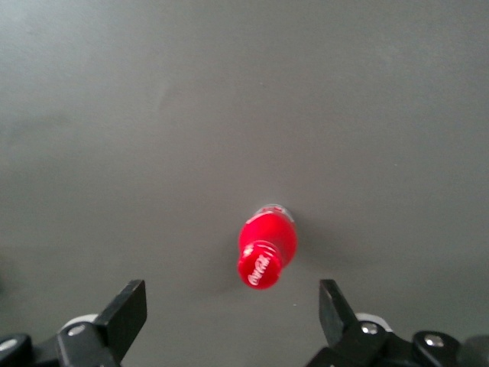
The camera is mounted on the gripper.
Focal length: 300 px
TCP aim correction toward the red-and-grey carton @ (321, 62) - Red-and-grey carton not found
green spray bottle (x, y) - Not found
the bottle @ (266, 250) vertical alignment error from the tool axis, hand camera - Up: 0.9 centimetres
